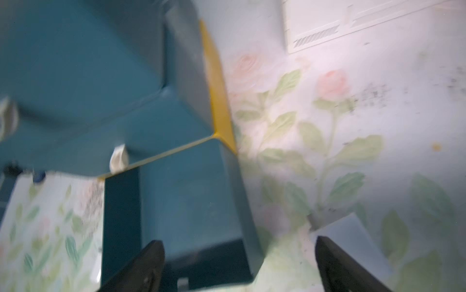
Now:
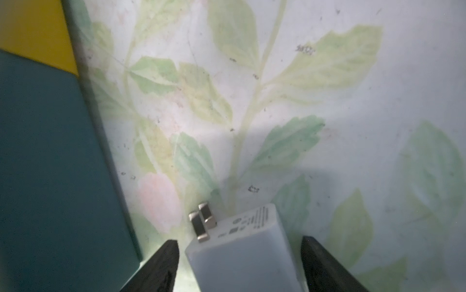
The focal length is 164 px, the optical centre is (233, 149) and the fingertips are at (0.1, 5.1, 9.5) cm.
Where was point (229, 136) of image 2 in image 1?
[314, 182]
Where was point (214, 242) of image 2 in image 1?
[325, 232]
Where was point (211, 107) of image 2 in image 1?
[303, 169]
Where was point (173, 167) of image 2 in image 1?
[283, 199]
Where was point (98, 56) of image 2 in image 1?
[244, 147]
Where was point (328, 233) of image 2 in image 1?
[382, 235]
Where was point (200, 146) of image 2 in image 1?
[298, 188]
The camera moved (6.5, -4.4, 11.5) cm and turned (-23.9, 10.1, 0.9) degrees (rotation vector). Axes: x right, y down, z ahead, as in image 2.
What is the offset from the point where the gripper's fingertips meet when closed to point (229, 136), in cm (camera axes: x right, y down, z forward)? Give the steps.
Same point in image 1: (314, 182)
Lens distortion: small
Without the rotation = (314, 182) rotated by (23.9, -10.1, -0.9) degrees = (281, 112)
Shift in x = 281 - 229 = 52 px
Pixels from centre = 281 - 233 = 48 px
Depth = (focal length · move right - pixels from centre · move ahead) / shift = (164 · 6.5 - 48 · 11.5) / 52 = (1066 - 552) / 52 = 514 / 52 = 9.9 cm
Right of the camera = (x - centre x) · depth / focal length = (229 - 233) · 9.9 / 164 = -0.2 cm
Down from the camera = (y - centre y) · depth / focal length = (136 - 149) · 9.9 / 164 = -0.8 cm
Offset = (right, down, depth) - fingertips = (-0.2, -0.8, 9.9) - (0.1, 5.1, 9.5) = (-0.3, -5.9, 0.4) cm
Would closing now pinch that exact spot? no
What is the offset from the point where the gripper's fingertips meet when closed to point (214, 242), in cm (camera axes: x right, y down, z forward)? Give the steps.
Same point in image 1: (325, 232)
Lens distortion: small
Without the rotation = (325, 232) rotated by (23.9, -10.1, -0.9) degrees = (283, 153)
Shift in y = 153 - 242 = -89 px
Pixels from centre = 153 - 149 = 4 px
Depth = (focal length · move down - pixels from centre · move ahead) / shift = (164 · (-4.4) - 4 · 11.5) / (-89) = (-721.6 - 46) / (-89) = -767.6 / (-89) = 8.6 cm
Right of the camera ≈ -1.0 cm
Down from the camera ≈ 4.5 cm
Offset = (right, down, depth) - fingertips = (-1.0, 4.5, 8.6) - (0.1, 5.1, 9.5) = (-1.1, -0.6, -0.9) cm
Would closing now pinch that exact spot? yes
